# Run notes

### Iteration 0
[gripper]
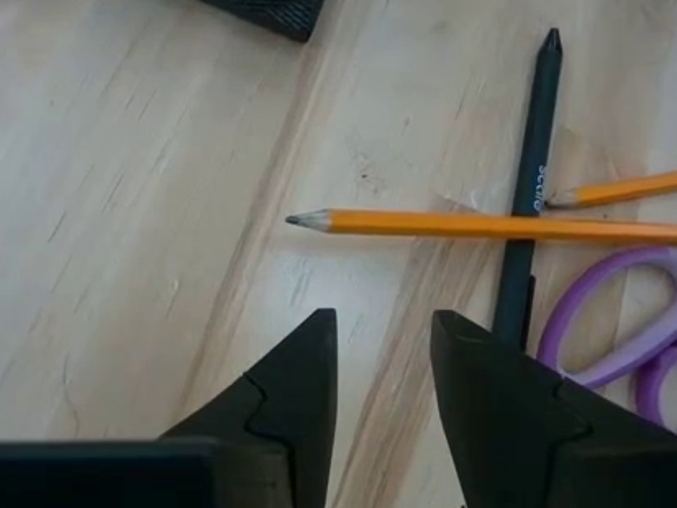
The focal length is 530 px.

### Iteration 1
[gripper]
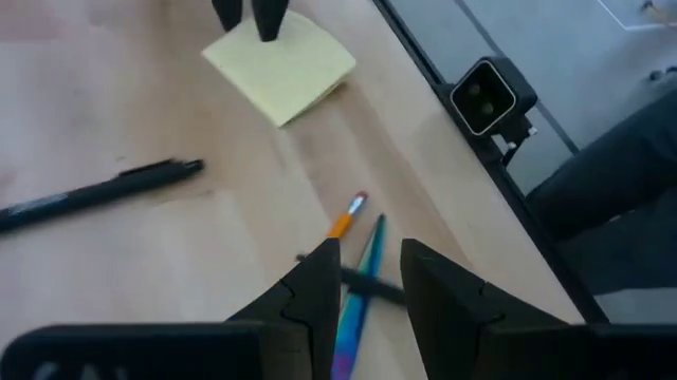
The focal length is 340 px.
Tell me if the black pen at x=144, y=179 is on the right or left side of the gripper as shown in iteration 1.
left

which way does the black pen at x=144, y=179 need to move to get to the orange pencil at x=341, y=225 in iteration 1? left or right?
right

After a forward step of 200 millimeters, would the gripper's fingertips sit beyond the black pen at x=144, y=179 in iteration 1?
yes

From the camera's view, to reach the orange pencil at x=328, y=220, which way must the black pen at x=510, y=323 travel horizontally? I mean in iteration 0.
left

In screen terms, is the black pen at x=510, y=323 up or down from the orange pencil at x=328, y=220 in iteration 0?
down

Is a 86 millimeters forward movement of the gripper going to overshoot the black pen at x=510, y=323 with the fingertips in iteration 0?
yes

